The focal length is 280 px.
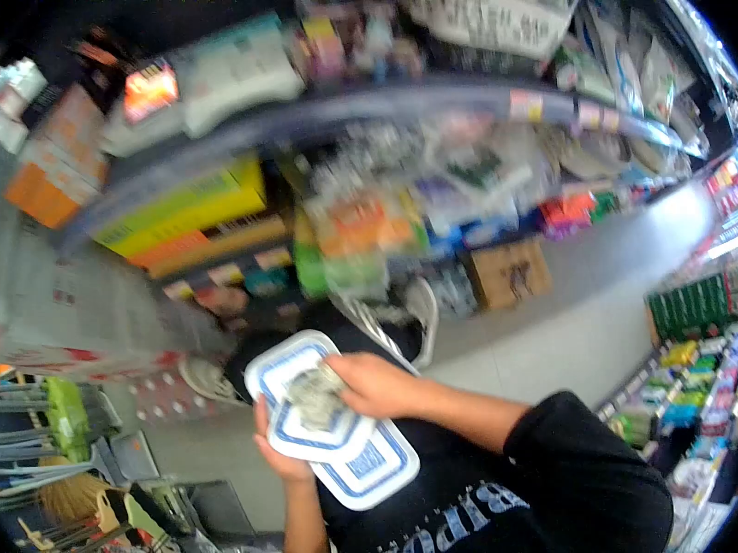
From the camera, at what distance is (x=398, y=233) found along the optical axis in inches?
20.13

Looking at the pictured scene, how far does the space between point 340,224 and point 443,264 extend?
54.3cm

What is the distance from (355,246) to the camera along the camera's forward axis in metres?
0.488

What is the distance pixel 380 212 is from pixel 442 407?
32.9 cm

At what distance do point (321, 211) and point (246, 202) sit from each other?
128 millimetres

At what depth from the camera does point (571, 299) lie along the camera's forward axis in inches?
43.34

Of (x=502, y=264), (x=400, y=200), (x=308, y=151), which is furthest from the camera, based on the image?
(x=502, y=264)

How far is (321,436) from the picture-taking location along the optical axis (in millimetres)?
365

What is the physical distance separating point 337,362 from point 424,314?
51.8cm

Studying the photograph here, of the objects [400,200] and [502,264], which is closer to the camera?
[400,200]

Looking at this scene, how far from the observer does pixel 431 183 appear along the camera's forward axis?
523mm

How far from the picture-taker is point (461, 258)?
93.4 cm

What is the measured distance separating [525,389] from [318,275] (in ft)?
3.869

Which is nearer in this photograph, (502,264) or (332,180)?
(332,180)

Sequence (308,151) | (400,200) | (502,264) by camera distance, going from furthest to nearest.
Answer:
(502,264) → (400,200) → (308,151)

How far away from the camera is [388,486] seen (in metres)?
0.370

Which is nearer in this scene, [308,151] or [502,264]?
[308,151]

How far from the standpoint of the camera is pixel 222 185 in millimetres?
375

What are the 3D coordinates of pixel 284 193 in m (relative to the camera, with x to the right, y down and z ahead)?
(-0.158, -0.156, 0.498)

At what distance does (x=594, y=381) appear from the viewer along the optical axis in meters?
1.273

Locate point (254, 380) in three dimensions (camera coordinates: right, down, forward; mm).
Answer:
(-171, 154, 377)

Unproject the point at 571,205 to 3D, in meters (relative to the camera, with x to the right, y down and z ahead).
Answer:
(0.836, -0.300, 0.919)

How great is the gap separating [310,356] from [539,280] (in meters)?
0.919
